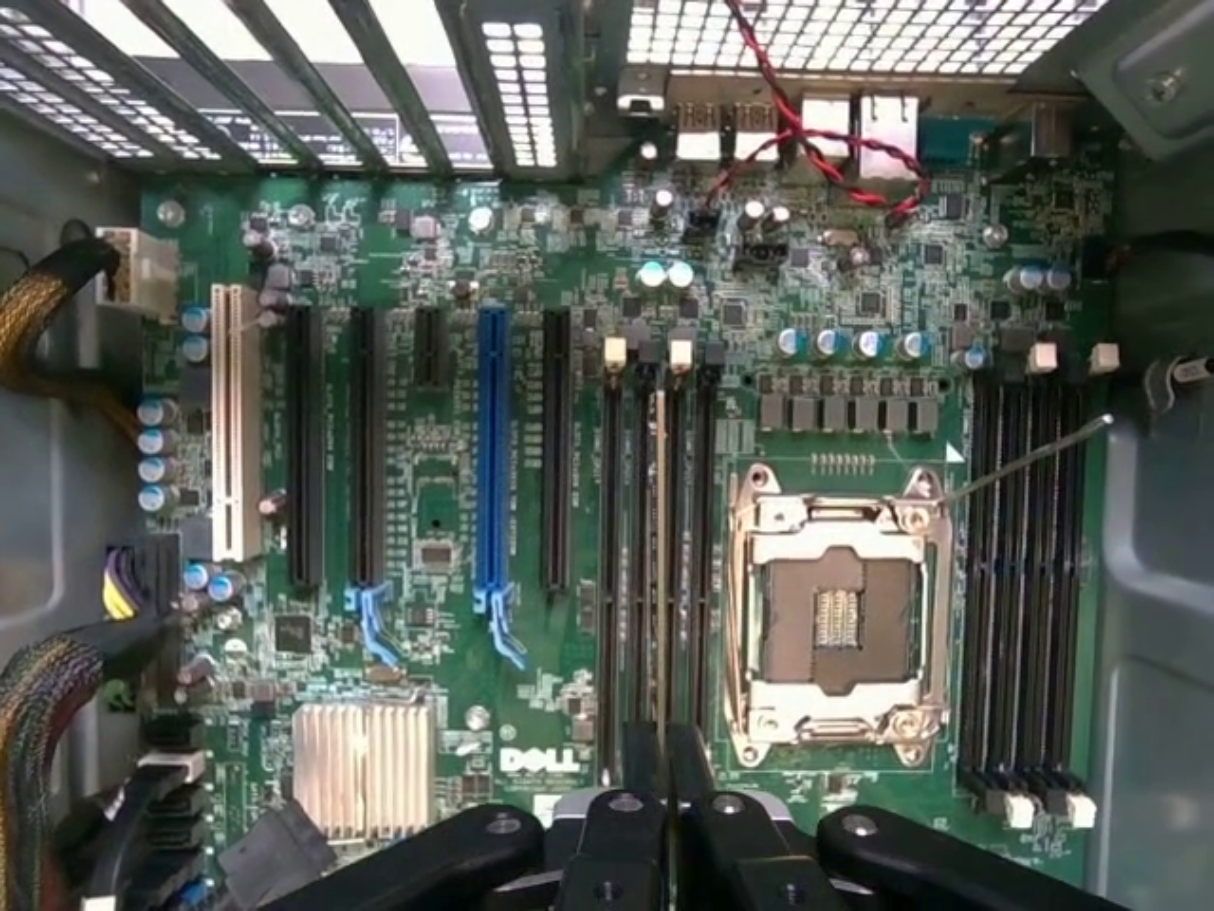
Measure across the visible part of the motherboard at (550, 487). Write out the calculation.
Physical size ~ 31.8 cm
Edges: (141, 475), (1096, 504)
Size in the image = sqrt((1096 - 141)**2 + (504 - 475)**2) = 955 px
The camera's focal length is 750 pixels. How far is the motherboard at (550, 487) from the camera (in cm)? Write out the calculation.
Depth = focal length * physical size / size in the image = 750 * 31.8 / 955 = 25.0 cm
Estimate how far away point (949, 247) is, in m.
0.250
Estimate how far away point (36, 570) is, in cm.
21.0
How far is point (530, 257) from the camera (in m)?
0.247
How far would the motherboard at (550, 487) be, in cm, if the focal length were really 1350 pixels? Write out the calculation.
Depth = focal length * physical size / size in the image = 1350 * 31.8 / 955 = 45.0 cm
